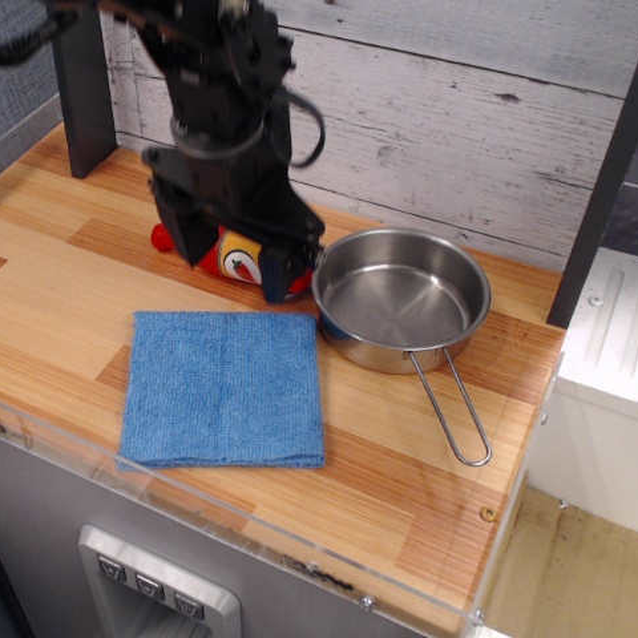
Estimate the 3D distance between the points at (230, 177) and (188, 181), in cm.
4.1
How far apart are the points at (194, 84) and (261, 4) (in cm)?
4.0
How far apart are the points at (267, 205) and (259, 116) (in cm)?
4.7
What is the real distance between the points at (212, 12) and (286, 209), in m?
0.118
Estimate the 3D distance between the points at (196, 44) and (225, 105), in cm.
4.2
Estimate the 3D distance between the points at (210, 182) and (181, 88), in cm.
5.5
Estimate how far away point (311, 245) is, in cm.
37.6
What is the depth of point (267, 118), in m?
0.356
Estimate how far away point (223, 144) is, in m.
0.339
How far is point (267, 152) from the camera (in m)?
0.370
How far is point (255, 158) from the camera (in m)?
0.364
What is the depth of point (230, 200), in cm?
37.0
